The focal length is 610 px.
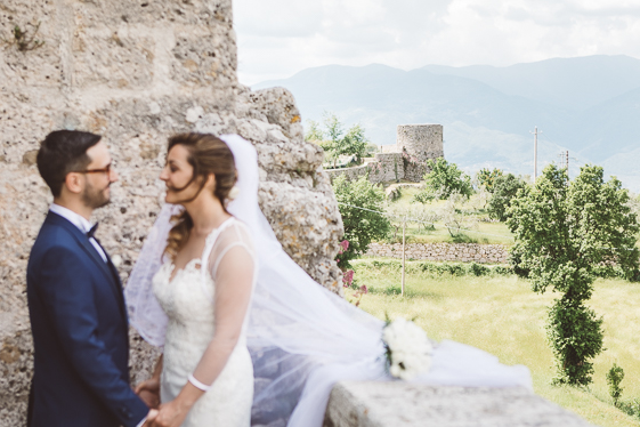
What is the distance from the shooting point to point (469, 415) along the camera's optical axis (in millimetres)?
1612

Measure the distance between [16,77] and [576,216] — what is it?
70.7 feet

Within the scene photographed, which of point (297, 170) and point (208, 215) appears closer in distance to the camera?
point (208, 215)

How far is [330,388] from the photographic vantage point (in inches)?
76.6

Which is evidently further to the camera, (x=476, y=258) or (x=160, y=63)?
(x=476, y=258)

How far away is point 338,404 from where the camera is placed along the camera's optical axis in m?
1.88

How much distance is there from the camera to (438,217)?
3454 centimetres

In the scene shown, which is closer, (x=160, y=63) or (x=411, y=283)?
(x=160, y=63)

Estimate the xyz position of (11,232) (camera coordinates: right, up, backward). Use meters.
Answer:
(-1.11, -0.07, -2.26)

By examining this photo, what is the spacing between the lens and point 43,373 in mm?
1787

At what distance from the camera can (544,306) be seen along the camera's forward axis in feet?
87.3

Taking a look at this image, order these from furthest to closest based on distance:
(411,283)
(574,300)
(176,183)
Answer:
(411,283)
(574,300)
(176,183)

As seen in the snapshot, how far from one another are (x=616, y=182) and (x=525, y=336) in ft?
25.6

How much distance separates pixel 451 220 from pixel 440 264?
14.4 feet

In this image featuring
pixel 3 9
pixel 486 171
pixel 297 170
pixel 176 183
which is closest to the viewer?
pixel 176 183

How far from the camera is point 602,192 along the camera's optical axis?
20825mm

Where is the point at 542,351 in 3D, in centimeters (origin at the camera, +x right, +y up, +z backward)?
(915, -564, -2494)

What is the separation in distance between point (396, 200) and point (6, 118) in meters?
36.2

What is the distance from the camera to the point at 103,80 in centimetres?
227

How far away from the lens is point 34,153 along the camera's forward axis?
2258mm

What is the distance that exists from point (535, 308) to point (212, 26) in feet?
89.0

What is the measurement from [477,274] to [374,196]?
7.33 m

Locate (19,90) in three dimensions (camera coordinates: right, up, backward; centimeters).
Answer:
(-109, 45, -224)
